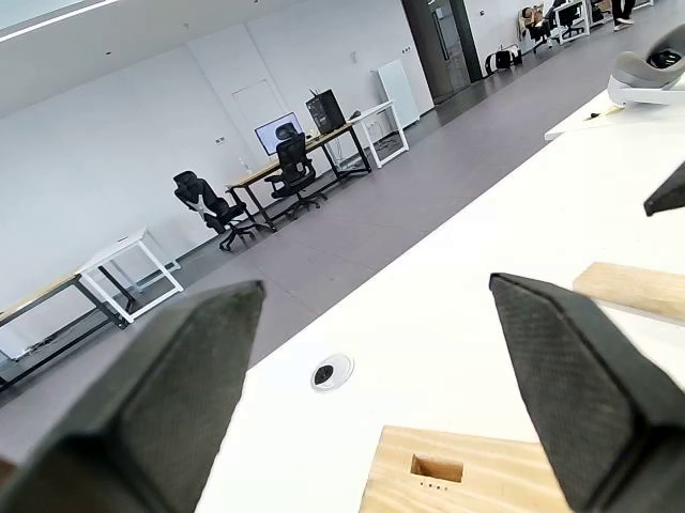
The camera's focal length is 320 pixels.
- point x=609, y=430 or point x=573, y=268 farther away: point x=573, y=268
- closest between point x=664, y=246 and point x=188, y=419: point x=188, y=419
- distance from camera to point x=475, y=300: 39.4 cm
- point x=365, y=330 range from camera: 42.5 cm
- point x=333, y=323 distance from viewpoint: 46.4 cm
